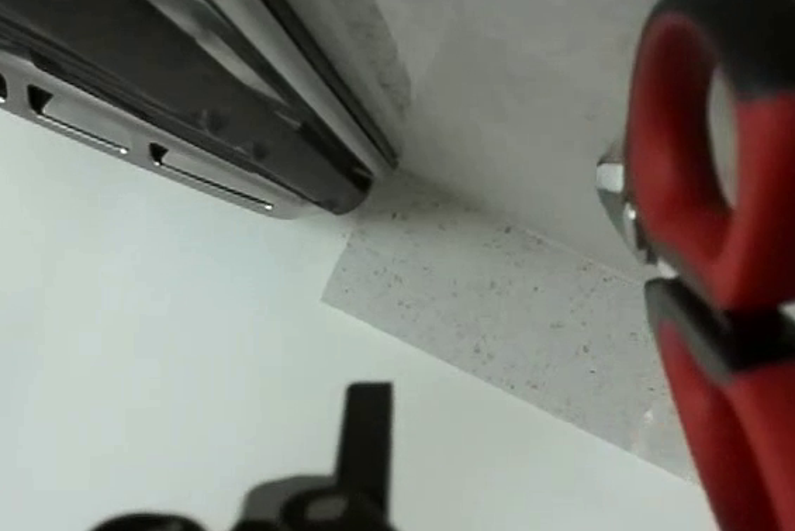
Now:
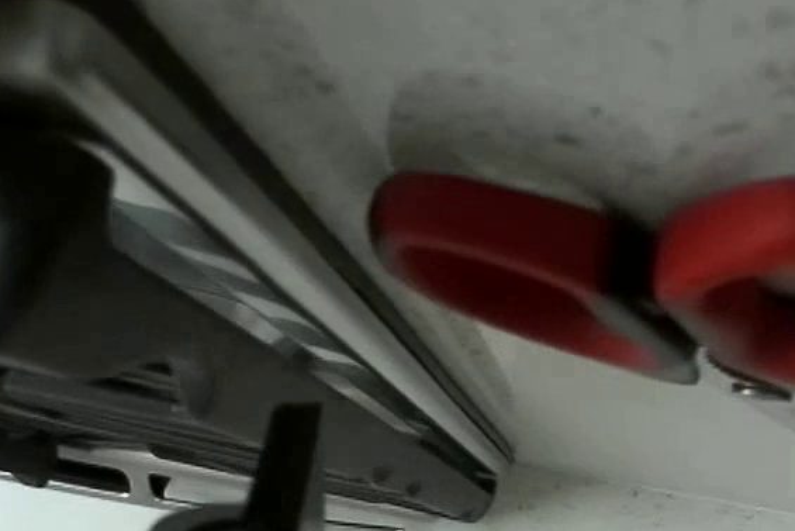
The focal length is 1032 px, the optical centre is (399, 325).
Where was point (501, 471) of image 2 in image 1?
[380, 173]
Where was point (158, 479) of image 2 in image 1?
[38, 92]
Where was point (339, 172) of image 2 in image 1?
out of view
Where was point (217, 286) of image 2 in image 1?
out of view
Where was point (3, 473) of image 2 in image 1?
out of view
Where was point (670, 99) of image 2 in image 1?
out of view
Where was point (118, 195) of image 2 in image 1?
out of view
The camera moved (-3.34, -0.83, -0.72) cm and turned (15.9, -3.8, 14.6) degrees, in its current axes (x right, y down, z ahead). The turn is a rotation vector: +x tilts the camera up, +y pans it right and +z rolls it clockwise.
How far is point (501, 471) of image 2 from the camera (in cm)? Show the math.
Same point in image 1: (380, 173)
Lens distortion: small
Corrected for the turn = (380, 173) rotated by (-15.9, 3.8, -14.6) degrees = (447, 459)
Shift in x = 447 - 501 = -54 px
Pixels from centre = 447 - 399 = 48 px
Depth = (focal length * move right - pixels from centre * move ahead) / shift = (1032 * (-3.34) - 48 * (-0.72)) / (-54) = (-3446.88 - (-34.56)) / (-54) = -3412.32 / (-54) = 63.2 cm
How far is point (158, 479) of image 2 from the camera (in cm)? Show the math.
Same point in image 1: (38, 92)
Lens distortion: small
Corrected for the turn = (38, 92) rotated by (-15.9, 3.8, -14.6) degrees = (107, 467)
Shift in x = 107 - 158 = -51 px
Pixels from centre = 107 - 399 = -292 px
Depth = (focal length * move right - pixels from centre * move ahead) / shift = (1032 * (-3.34) - (-292) * (-0.72)) / (-51) = (-3446.88 - 210.24) / (-51) = -3657.12 / (-51) = 71.7 cm
